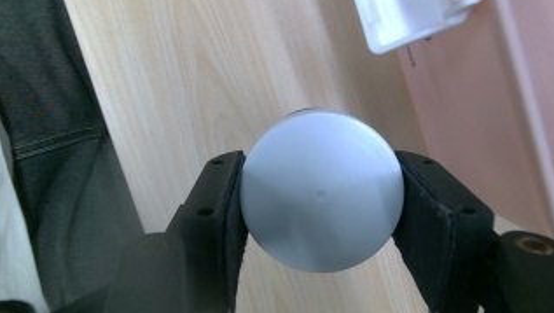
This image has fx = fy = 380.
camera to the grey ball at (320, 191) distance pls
8.9 cm

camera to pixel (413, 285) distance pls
23.3 cm

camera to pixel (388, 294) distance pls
23.5 cm

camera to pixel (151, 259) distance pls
6.6 cm

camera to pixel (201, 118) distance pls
23.6 cm

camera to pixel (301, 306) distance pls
24.2 cm

